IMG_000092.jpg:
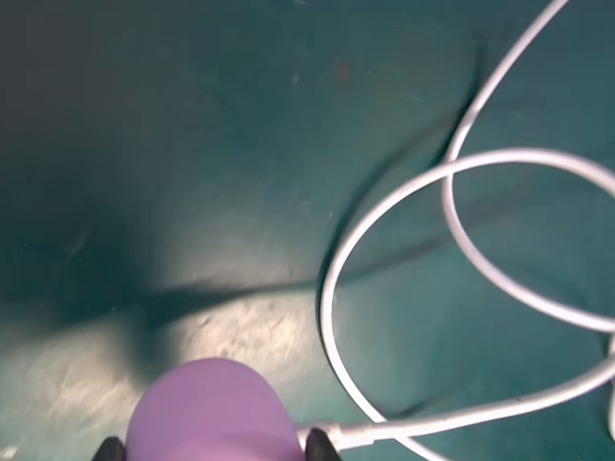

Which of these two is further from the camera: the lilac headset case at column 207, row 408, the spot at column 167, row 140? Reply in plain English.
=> The spot at column 167, row 140, by depth.
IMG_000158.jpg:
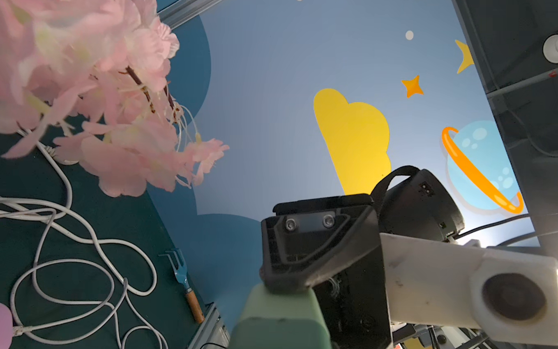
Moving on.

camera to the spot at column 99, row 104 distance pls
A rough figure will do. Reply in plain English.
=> Depth: 13 cm.
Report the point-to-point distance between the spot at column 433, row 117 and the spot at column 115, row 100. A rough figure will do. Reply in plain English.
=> They're about 80 cm apart.
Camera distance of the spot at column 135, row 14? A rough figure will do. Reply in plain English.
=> 17 cm.
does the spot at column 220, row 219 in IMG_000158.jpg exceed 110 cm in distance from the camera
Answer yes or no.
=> no
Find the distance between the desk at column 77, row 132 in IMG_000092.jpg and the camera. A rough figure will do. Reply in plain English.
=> The camera is 11 cm from the desk at column 77, row 132 in IMG_000092.jpg.
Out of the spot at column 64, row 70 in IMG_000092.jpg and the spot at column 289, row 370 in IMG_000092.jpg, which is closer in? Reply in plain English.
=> The spot at column 64, row 70 in IMG_000092.jpg.
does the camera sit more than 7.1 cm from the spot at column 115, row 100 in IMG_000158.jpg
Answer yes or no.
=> yes
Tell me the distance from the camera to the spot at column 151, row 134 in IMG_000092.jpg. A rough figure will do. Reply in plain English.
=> Maybe 12 cm.
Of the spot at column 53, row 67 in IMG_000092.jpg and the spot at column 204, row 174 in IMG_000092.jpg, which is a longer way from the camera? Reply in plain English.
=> The spot at column 204, row 174 in IMG_000092.jpg, I'd say.
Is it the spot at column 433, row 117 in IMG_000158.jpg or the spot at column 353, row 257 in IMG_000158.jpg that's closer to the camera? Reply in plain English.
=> That's the spot at column 353, row 257 in IMG_000158.jpg.
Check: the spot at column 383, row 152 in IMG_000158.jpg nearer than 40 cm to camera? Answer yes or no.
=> no
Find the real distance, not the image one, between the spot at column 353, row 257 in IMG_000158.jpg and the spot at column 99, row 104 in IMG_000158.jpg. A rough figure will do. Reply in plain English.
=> It's about 14 cm.
